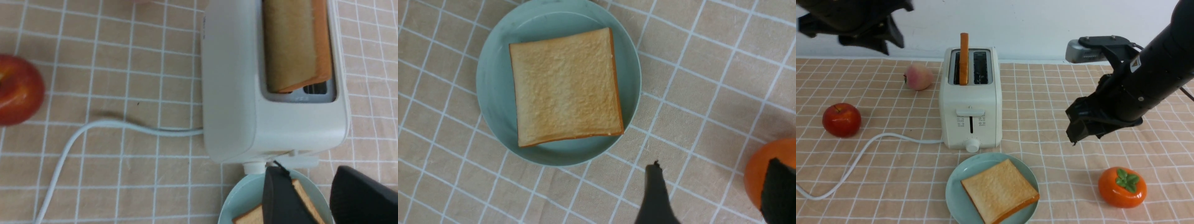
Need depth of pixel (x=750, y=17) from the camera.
30.6 cm
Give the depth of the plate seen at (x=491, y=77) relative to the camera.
32.9 cm
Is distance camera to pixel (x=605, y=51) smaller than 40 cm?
yep
